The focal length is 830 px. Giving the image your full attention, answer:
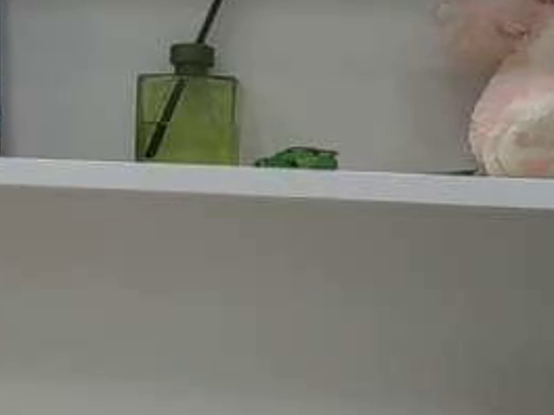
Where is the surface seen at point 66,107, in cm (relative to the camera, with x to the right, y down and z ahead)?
(-20.0, -9.3, 78.9)

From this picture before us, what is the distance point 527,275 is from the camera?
74.5cm

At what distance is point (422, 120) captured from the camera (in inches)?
29.75

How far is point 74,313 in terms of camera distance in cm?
79.1

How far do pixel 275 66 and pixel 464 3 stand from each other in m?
0.182

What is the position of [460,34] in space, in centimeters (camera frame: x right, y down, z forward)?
(14.1, -13.2, 66.3)

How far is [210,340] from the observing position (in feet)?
2.545

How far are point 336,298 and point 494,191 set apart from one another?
0.278 meters

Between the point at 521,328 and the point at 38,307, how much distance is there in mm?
456

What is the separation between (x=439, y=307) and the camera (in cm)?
75.3

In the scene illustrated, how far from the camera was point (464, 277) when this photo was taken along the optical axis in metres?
0.751

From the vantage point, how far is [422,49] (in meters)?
0.754

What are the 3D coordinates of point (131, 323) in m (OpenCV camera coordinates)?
(-0.141, 0.113, 0.785)

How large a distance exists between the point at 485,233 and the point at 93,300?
372 millimetres

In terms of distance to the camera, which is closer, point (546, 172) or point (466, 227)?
point (546, 172)

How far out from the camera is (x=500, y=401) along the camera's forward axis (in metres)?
0.746

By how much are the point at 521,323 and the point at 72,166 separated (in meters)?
0.437

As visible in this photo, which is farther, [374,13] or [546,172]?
[374,13]

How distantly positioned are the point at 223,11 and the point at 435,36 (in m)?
0.192

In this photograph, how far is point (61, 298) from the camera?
0.792 metres
